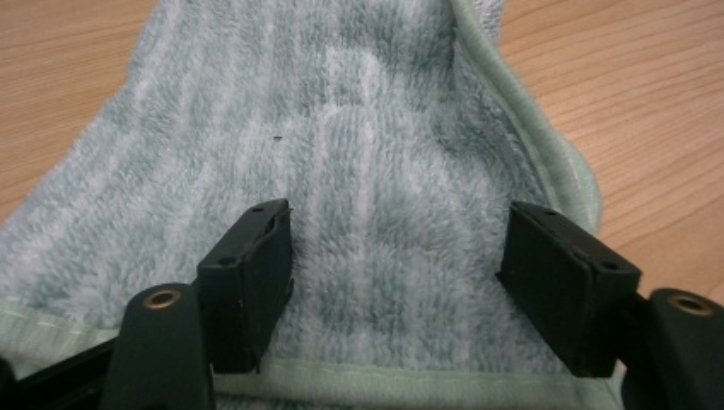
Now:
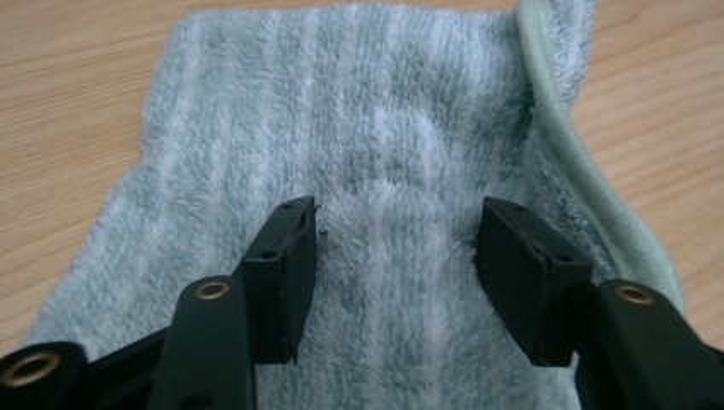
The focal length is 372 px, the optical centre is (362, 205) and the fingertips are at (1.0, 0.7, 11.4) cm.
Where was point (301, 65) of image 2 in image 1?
[263, 14]
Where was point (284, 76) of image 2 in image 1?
[249, 24]
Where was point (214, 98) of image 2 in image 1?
[189, 43]
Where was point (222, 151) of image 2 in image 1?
[192, 82]
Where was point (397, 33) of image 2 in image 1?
out of view
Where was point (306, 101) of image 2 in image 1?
[268, 44]
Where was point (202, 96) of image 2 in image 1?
[178, 41]
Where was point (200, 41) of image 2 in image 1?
[180, 0]
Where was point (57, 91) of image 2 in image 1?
[68, 62]
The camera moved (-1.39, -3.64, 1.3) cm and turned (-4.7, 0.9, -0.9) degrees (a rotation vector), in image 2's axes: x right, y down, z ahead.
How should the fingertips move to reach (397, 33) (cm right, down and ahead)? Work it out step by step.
Match in image 1: out of view, so can't triangulate
Estimated depth ≈ 11.9 cm
Right of the camera = (x - centre x) · depth / focal length = (397 - 362) · 11.9 / 372 = 1.1 cm
Down from the camera = (y - centre y) · depth / focal length = (33 - 205) · 11.9 / 372 = -5.5 cm
From the fingertips = (right, down, depth) - fingertips = (1.1, -5.5, 11.9) - (1.0, 0.7, 11.4) = (0.1, -6.2, 0.5) cm
Is that point where the fingertips would close? no
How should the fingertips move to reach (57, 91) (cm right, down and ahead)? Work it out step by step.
Match in image 1: (68, 62)
Lens distortion: small
With the camera's turn undone = (68, 62) rotated by (4.7, -0.9, 0.9) degrees = (50, 19)
Disparity in y = 19 - 91 = -72 px
Pixels from centre = 19 - 205 = -186 px
Depth = (focal length · move down - pixels from centre · move ahead) / disparity = (372 · (-3.64) - (-186) · 1.3) / (-72) = (-1354.08 - (-241.8)) / (-72) = -1112.28 / (-72) = 15.4 cm
Right of the camera ≈ -12.8 cm
Down from the camera ≈ -4.8 cm
From the fingertips = (right, down, depth) - fingertips = (-12.8, -4.8, 15.4) - (1.0, 0.7, 11.4) = (-13.8, -5.5, 4.0) cm
Is that point where the fingertips would close? no
